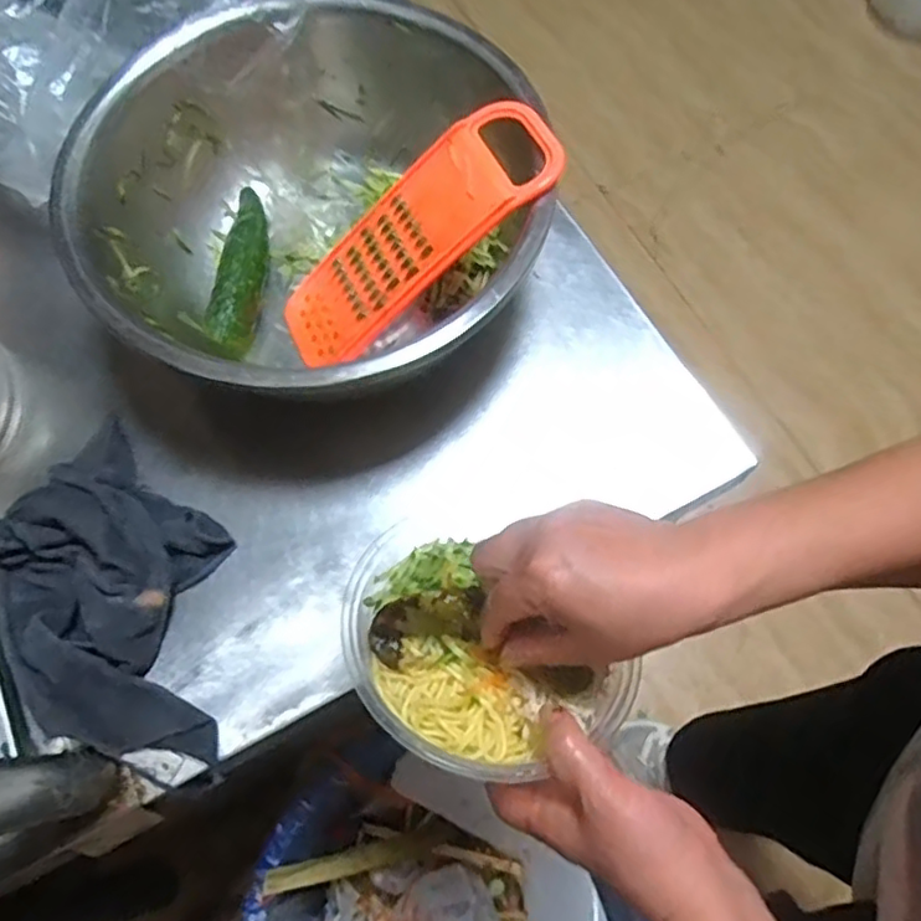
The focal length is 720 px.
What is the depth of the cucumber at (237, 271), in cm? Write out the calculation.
Opposite edges: (260, 199), (222, 349)
Actual span ≈ 12.3 cm
Span in the image = √((260 - 222)² + (349 - 199)²) = 155 px
Depth = focal length × actual span / span in the image = 720 × 12.3 / 155 = 57.1 cm
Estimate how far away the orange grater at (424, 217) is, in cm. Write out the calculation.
Opposite edges: (291, 341), (543, 122)
Actual span ≈ 24.1 cm
Span in the image = √((543 - 291)² + (341 - 122)²) = 334 px
Depth = focal length × actual span / span in the image = 720 × 24.1 / 334 = 52.0 cm
